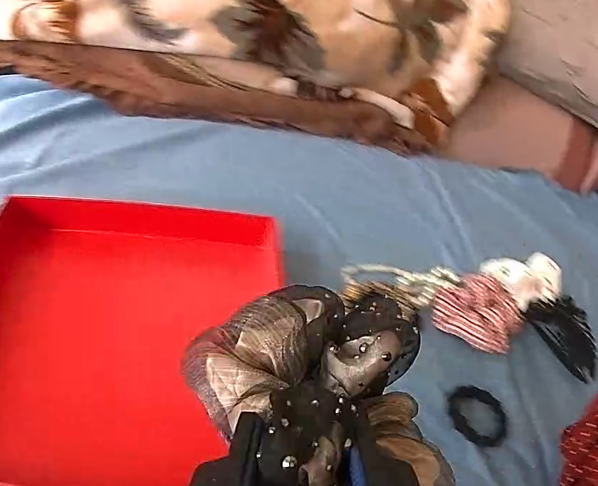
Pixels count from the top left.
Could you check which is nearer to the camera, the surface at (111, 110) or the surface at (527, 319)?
The surface at (527, 319)

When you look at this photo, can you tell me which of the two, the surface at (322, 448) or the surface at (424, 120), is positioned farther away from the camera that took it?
The surface at (424, 120)

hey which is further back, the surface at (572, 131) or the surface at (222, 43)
The surface at (572, 131)

